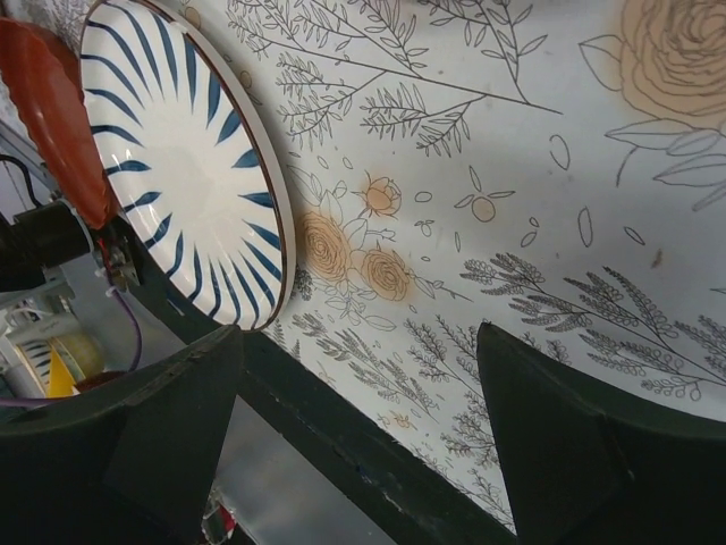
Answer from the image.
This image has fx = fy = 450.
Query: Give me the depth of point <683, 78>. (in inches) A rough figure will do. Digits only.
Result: 4
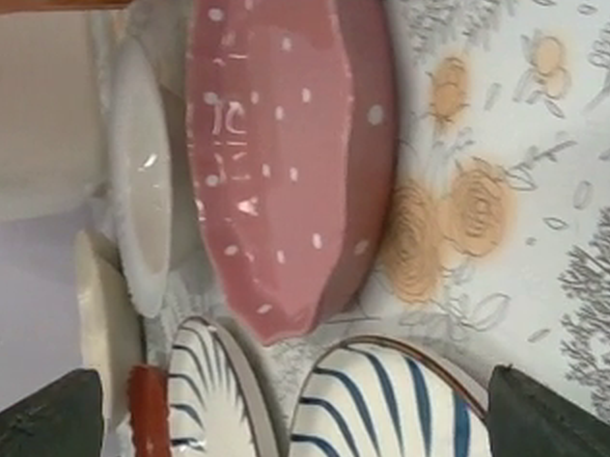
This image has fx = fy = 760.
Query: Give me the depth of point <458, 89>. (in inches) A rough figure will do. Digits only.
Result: 9
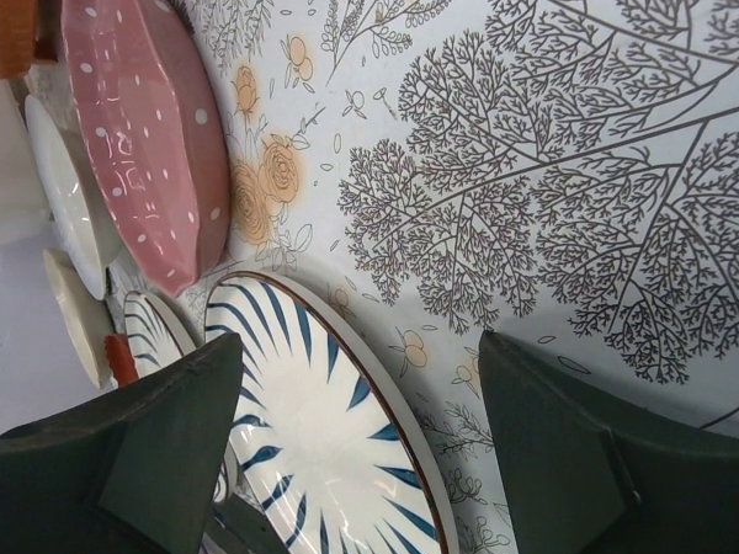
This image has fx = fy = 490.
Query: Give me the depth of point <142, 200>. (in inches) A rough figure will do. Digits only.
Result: 14
